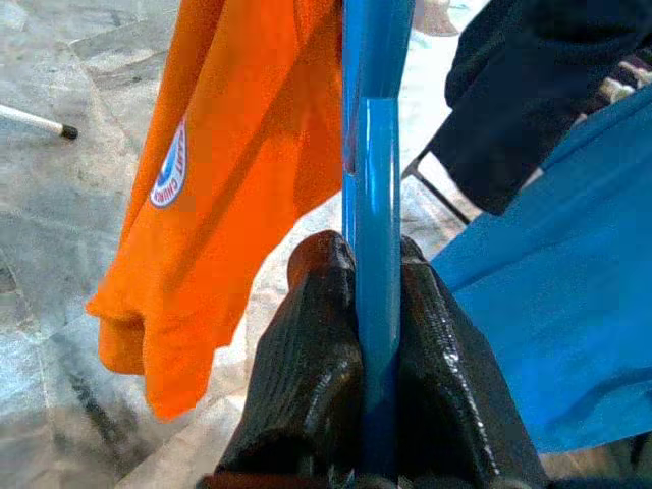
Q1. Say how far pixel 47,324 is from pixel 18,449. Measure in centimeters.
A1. They're about 19.4 centimeters apart.

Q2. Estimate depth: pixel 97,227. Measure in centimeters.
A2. Maybe 82.9 centimeters.

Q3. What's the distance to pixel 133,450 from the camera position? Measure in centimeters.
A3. The camera is 66.3 centimeters from pixel 133,450.

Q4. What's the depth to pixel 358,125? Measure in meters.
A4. That's 0.066 meters.

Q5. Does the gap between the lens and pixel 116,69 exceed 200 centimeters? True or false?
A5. false

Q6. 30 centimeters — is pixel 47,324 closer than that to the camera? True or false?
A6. false

